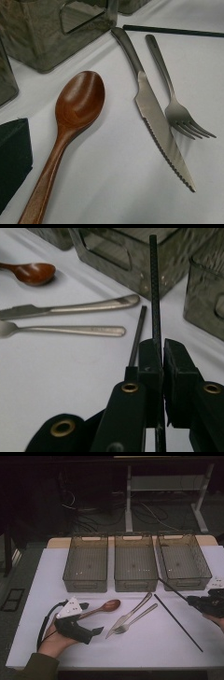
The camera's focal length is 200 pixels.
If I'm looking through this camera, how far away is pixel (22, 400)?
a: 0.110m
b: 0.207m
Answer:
b: 0.207m
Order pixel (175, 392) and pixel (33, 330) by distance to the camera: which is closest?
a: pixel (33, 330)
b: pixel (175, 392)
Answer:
b: pixel (175, 392)
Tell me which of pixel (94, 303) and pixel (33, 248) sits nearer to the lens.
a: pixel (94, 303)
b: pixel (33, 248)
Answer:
a: pixel (94, 303)
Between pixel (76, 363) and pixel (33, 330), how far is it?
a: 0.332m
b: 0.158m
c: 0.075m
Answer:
c: 0.075m
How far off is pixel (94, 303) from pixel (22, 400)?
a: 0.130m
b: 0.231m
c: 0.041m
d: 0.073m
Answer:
a: 0.130m
